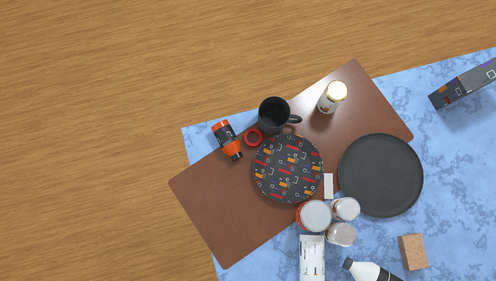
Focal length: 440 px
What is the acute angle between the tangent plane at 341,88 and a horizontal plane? 0°
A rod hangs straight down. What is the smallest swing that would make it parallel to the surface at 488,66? 90°
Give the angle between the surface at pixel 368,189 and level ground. 0°
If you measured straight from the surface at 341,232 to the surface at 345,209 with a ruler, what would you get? 52 mm
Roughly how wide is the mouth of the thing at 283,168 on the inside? 175 mm
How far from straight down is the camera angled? 10°
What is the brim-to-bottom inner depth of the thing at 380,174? 12 mm
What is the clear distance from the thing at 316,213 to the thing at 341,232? 11 mm
